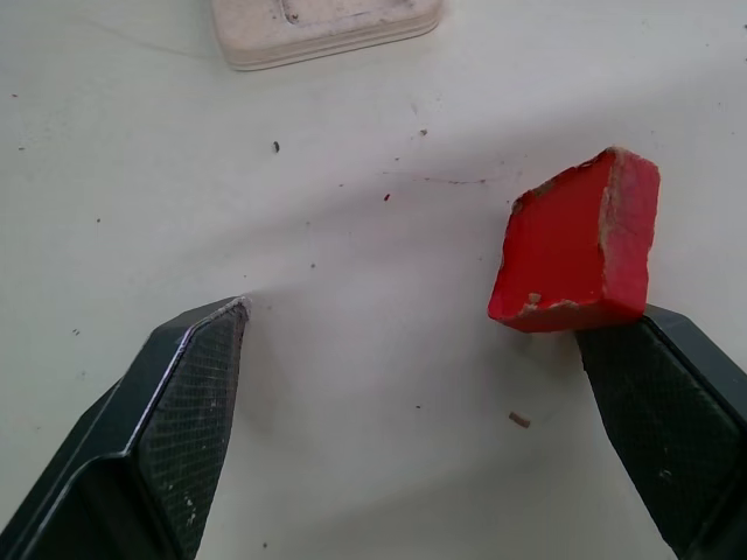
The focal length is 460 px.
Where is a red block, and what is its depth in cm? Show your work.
Position in the image: (578, 243)
Edges: (564, 329), (584, 162)
Size in the image = sqrt((584 - 564)^2 + (329 - 162)^2) = 168 px
Actual size: about 3.1 cm
Depth = focal length * actual size / size in the image = 460 * 3.1 / 168 = 8.5 cm
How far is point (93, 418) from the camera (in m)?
0.061
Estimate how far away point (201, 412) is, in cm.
7.3
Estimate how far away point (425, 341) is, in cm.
10.2
